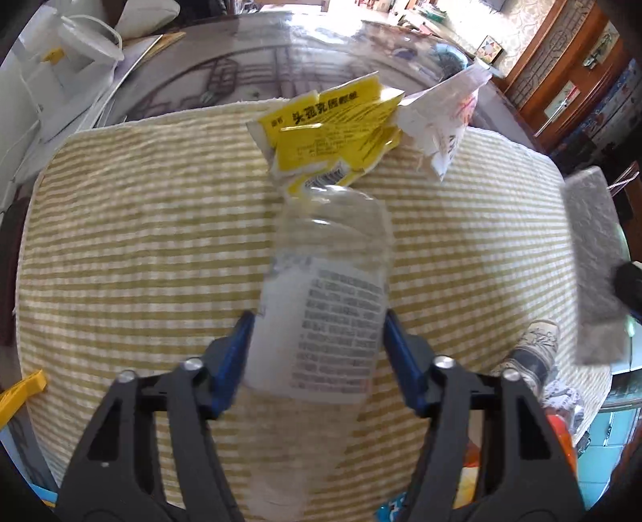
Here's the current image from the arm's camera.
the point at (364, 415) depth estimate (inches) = 4.7
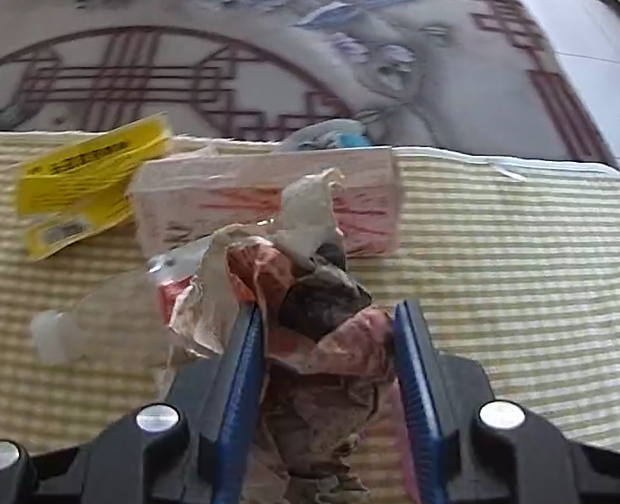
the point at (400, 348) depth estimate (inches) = 4.3
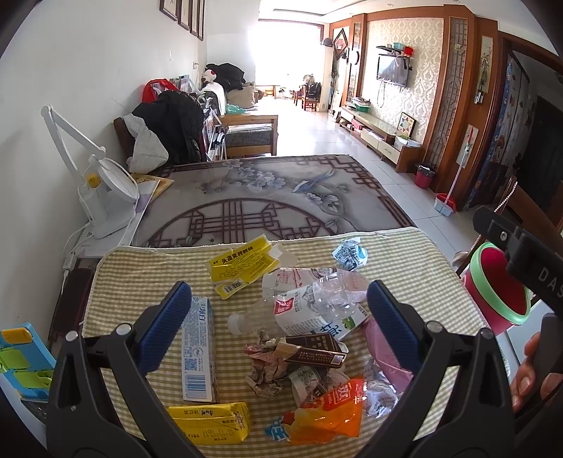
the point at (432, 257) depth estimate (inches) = 15.8
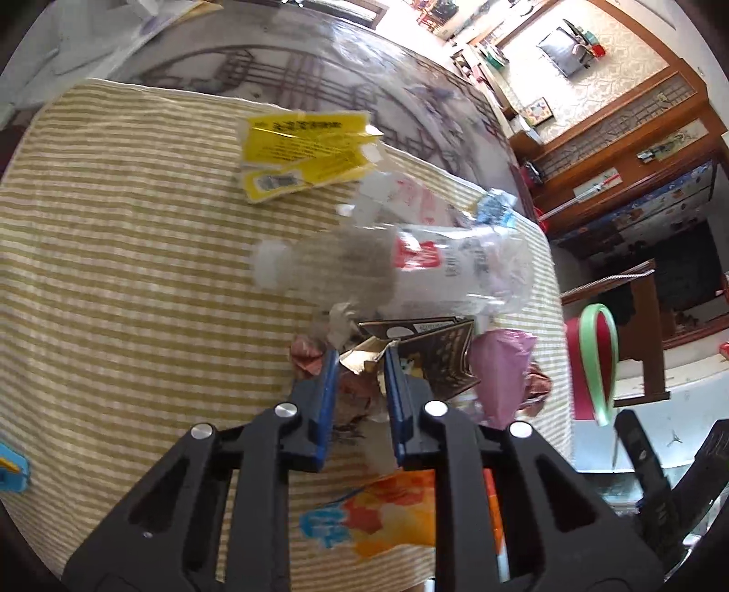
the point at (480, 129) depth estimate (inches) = 17.4
